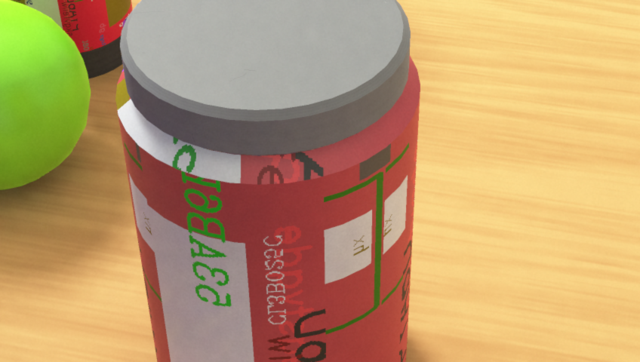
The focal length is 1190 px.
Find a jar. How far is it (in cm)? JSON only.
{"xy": [272, 176], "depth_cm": 30.5}
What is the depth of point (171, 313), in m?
0.356
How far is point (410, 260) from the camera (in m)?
0.371
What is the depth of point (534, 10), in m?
0.582
